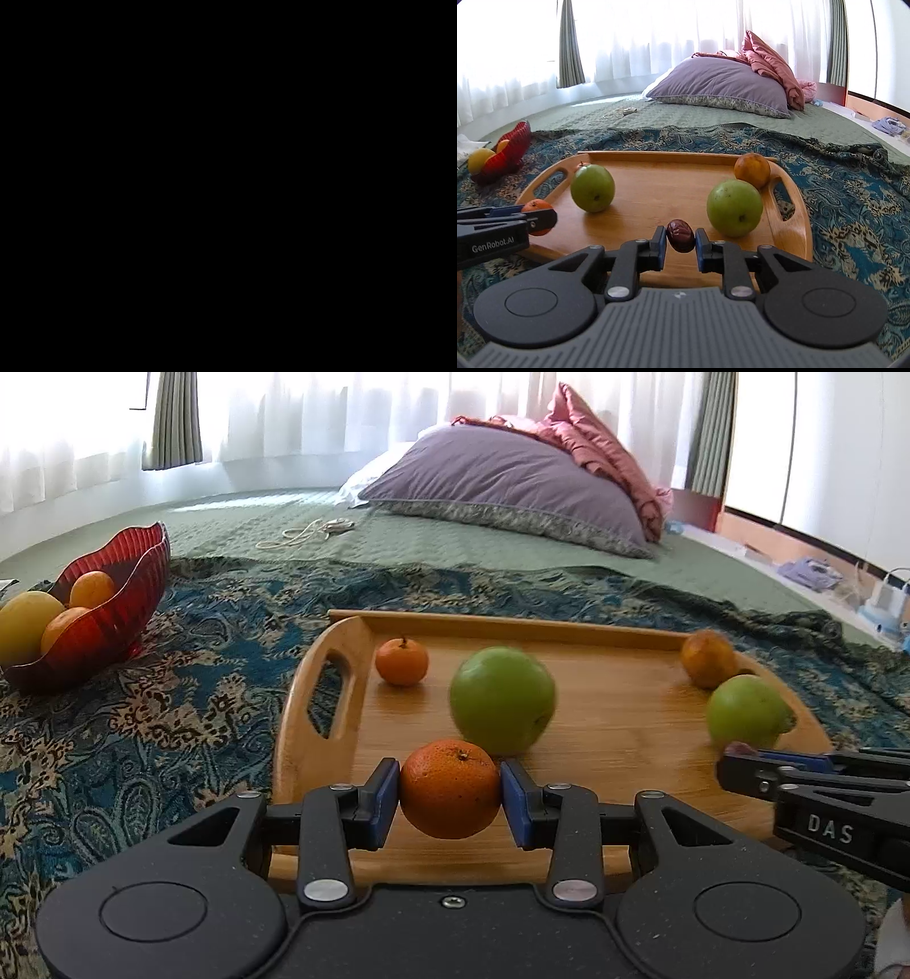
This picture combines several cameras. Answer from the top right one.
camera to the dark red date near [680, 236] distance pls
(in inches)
Depth: 4.8 in.
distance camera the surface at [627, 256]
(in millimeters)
Roughly 80 mm.
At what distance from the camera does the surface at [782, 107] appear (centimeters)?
That's 71.7 cm.
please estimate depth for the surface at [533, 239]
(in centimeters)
Somewhere near 20.4 cm.
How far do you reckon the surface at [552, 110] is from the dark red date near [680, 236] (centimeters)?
Roughly 159.6 cm in a straight line.
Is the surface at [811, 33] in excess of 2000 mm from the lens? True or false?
false
